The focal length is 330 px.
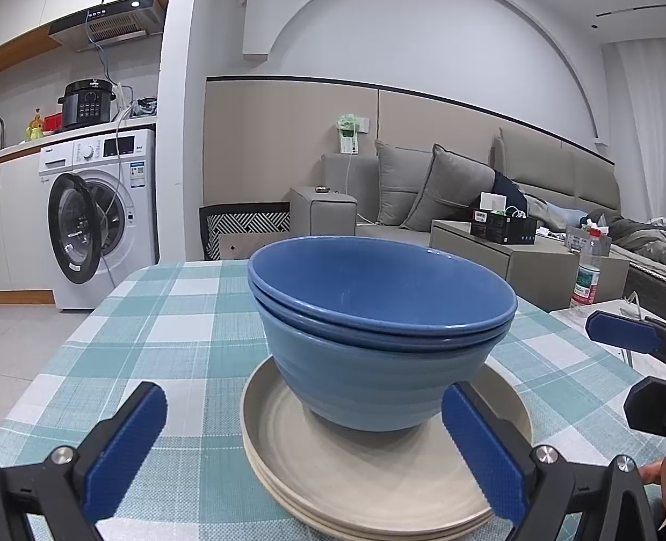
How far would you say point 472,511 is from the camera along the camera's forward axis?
0.135m

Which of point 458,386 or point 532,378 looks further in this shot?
point 532,378

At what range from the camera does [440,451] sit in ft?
0.605

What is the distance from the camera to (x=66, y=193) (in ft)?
3.431

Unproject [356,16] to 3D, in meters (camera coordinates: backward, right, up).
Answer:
(-1.699, 0.195, 1.676)

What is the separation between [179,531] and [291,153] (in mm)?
1933

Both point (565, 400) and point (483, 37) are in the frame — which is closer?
point (565, 400)

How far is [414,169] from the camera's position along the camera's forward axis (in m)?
1.697

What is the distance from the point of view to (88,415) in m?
0.194

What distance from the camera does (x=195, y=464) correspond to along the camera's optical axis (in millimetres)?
177

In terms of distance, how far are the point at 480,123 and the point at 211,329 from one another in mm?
2355

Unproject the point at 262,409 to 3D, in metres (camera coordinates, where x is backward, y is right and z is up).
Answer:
(-0.204, -0.047, -0.094)

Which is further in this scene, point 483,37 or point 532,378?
point 483,37

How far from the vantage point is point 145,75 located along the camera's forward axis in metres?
1.521

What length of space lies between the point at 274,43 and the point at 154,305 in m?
1.836

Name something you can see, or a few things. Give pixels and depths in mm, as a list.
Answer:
- stacked plates [387, 473]: 166 mm
- checked table [157, 327]: 356 mm
- blue bowls [382, 339]: 131 mm

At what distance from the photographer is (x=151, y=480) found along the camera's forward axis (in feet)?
0.506

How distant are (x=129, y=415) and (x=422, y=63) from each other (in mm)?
2403
